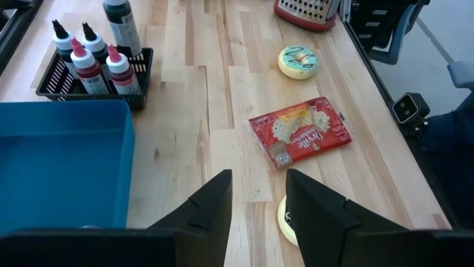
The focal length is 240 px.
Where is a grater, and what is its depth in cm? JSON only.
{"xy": [309, 14], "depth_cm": 56.2}
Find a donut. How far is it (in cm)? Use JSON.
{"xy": [297, 58], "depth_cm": 49.2}
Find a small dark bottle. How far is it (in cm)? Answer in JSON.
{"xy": [119, 19], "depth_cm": 32.7}
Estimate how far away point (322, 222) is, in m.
0.071
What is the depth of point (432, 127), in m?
0.431
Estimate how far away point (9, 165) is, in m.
0.340
